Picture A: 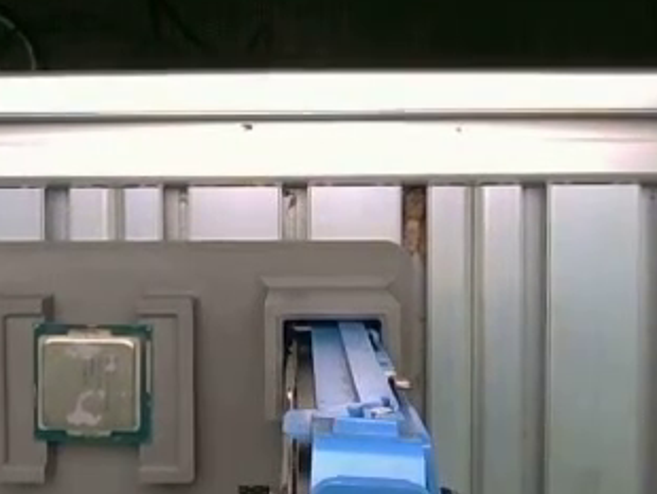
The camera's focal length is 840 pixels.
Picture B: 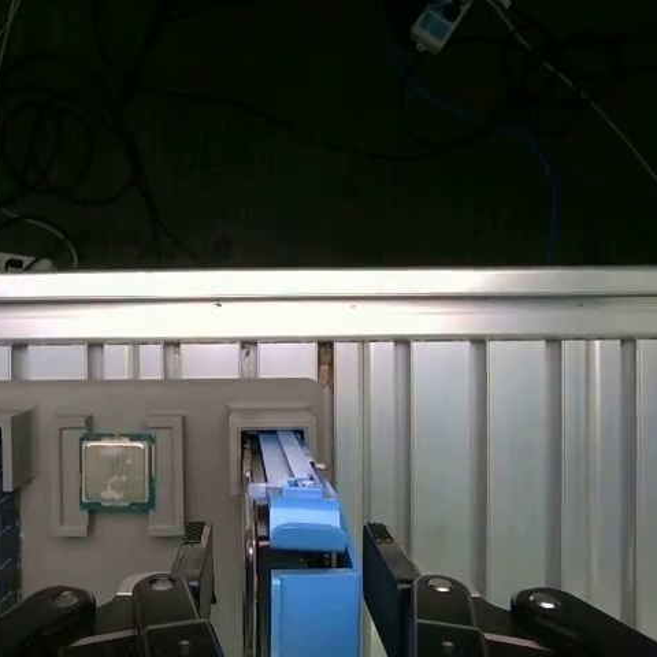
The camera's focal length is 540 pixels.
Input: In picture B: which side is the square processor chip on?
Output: left
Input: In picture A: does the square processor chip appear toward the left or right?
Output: left
